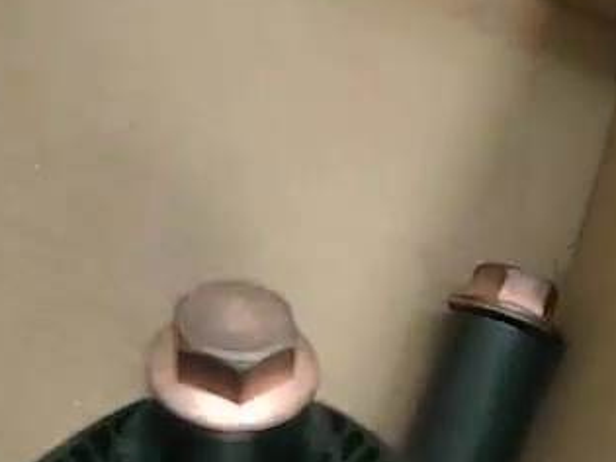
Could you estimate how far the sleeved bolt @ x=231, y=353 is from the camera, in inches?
4.0
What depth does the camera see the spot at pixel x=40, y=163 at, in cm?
16.9
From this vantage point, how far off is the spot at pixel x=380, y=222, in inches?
6.8
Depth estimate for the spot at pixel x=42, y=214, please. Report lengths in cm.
16.7
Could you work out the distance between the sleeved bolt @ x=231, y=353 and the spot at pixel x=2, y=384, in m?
0.076
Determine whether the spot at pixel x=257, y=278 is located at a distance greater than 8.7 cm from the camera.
yes
